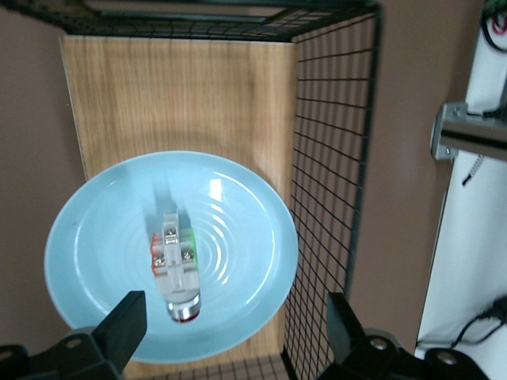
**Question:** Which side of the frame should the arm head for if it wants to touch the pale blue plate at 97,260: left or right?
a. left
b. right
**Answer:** a. left

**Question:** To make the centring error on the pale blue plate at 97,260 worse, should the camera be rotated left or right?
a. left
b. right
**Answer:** b. right

